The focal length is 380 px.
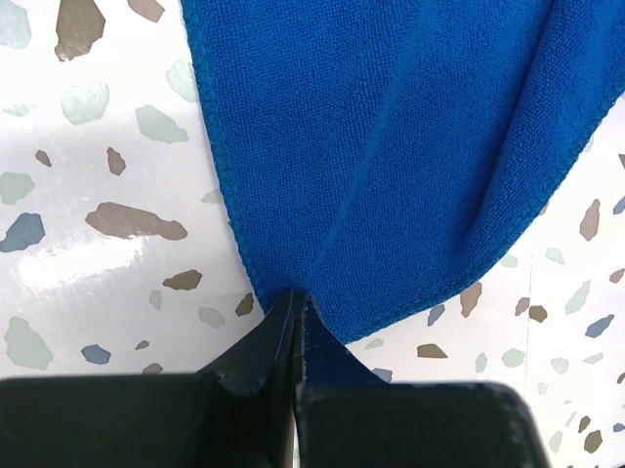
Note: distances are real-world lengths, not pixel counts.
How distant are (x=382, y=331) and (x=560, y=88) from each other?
0.396 feet

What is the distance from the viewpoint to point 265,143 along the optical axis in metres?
0.13

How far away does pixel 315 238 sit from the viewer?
0.14 metres

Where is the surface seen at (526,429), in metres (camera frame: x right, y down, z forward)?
(0.017, 0.016, 0.031)

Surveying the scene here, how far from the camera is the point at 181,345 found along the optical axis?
14.6 centimetres

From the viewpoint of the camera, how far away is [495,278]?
7.03 inches

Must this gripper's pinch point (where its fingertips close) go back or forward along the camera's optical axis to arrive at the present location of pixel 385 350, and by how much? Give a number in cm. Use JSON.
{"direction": "forward", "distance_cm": 2.5}

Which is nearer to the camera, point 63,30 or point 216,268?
point 63,30

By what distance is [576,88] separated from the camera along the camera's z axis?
147 mm

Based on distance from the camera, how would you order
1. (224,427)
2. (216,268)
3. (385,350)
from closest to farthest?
(224,427) → (216,268) → (385,350)

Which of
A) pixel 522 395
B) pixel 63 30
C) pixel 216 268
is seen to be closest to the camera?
pixel 63 30

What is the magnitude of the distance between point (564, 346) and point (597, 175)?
0.307 feet

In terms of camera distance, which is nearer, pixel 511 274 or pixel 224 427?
pixel 224 427

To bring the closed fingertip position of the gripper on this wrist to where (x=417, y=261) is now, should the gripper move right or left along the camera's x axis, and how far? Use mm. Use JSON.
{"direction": "right", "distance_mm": 48}

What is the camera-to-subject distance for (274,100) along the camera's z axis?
126 millimetres

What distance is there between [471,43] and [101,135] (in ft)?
0.43

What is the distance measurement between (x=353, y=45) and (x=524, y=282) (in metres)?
0.14

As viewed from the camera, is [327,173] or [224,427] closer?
[224,427]

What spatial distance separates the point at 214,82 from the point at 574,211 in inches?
6.72

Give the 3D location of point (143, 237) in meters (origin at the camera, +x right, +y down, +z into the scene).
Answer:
(-0.061, 0.000, 0.131)

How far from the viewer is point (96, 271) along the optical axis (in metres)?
0.13

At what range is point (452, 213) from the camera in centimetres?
15.3

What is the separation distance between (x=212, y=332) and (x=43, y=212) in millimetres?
71

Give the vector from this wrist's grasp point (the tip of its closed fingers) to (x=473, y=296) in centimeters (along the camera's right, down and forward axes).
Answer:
(8.1, 0.4, 3.0)

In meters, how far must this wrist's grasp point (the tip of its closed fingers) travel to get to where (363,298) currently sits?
0.03

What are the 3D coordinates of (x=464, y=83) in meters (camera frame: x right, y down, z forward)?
(0.054, -0.057, 0.140)

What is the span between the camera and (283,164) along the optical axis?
0.13 meters
